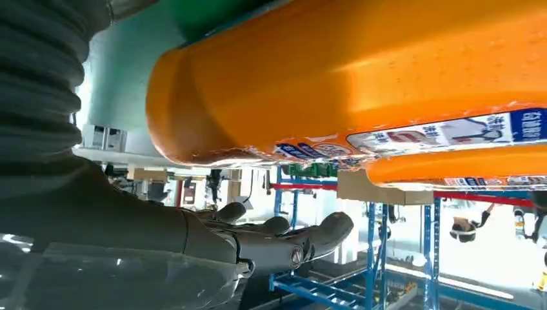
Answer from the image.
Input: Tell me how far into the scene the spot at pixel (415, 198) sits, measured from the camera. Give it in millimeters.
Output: 731 mm
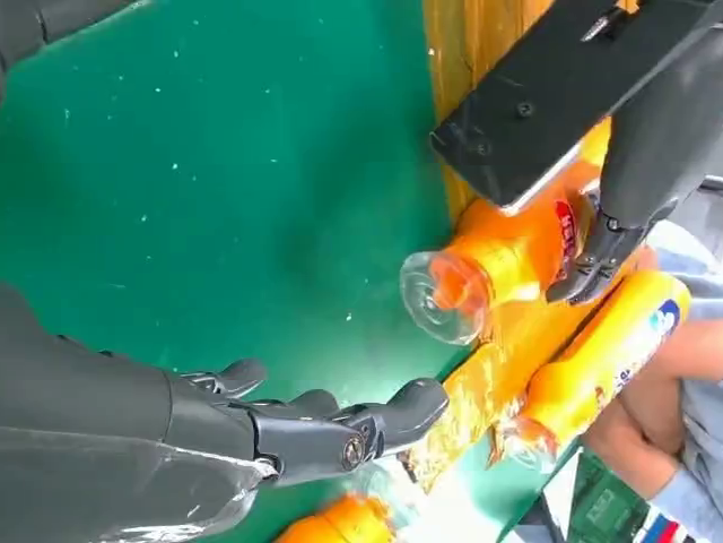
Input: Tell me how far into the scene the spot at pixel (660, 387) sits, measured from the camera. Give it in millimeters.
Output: 660 mm
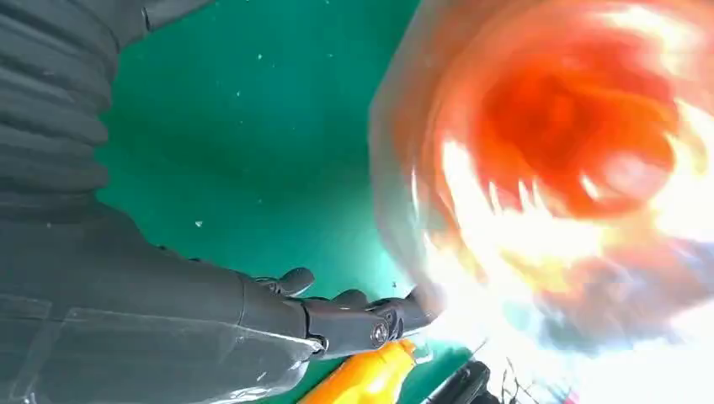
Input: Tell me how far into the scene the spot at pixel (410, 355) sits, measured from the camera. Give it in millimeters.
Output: 440 mm
